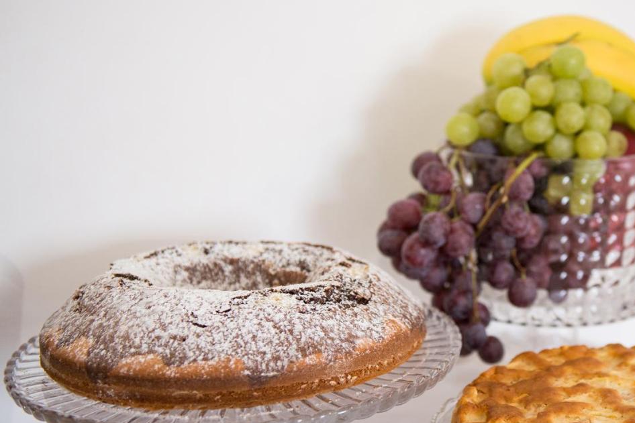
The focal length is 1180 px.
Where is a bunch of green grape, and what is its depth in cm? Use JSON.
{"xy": [558, 110], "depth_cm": 92.7}
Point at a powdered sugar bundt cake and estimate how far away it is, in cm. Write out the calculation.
Position in the image: (229, 324)
Edge pixels: (39, 342), (421, 311)
Apparent span = sqrt((421 - 39)^2 + (342 - 311)^2) = 383 px
Real span ≈ 24.4 cm
Distance = focal length * real span / apparent span = 1180 * 24.4 / 383 = 75.2 cm
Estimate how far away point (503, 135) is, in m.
0.964
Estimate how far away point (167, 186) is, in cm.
94.8
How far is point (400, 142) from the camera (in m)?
1.076
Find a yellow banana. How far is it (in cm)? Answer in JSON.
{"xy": [598, 57], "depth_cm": 98.9}
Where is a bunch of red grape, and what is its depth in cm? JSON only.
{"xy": [506, 230], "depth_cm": 91.4}
